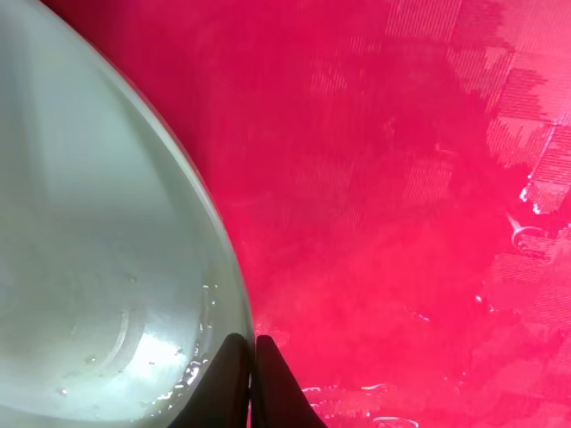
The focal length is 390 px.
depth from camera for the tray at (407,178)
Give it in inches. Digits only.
3.6

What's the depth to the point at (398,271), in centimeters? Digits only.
10.4

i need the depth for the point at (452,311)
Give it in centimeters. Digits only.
10.8

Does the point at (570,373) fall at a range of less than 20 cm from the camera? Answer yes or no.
Yes

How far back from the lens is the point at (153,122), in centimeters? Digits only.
9.3

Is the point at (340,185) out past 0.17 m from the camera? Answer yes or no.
No

